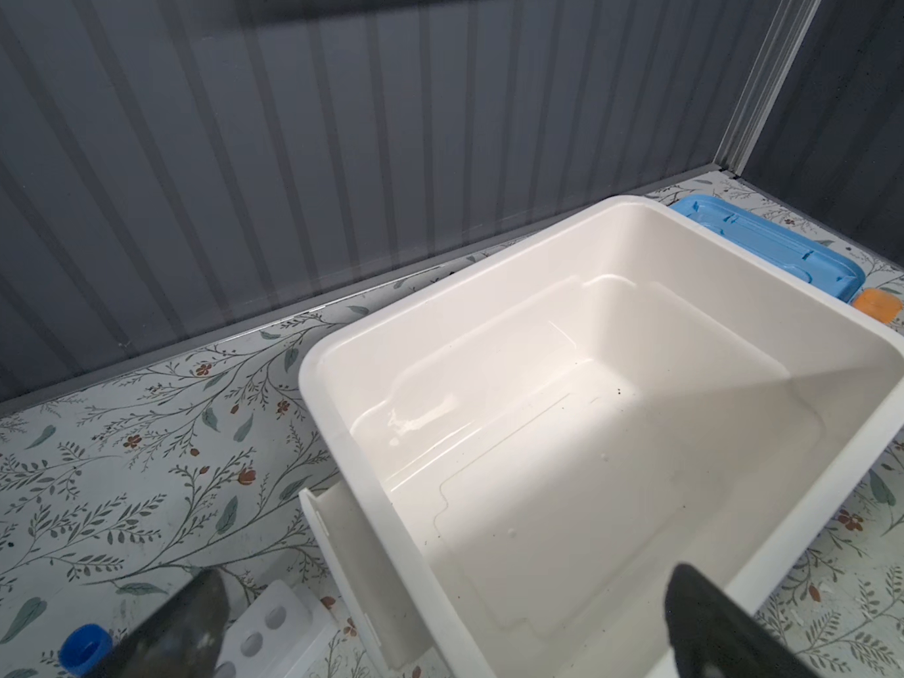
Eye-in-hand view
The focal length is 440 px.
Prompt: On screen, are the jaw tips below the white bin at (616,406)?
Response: Yes

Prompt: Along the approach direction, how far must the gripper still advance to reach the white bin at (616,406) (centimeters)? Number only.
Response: 30.8

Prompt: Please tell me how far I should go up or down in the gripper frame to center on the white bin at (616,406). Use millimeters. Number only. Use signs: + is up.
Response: -170

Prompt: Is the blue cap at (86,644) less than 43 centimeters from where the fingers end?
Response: Yes

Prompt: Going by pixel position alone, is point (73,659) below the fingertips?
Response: Yes

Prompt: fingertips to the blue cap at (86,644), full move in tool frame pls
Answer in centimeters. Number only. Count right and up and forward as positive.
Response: -14.6, -9.8, 5.0

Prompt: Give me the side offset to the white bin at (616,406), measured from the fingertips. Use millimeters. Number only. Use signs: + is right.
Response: 178

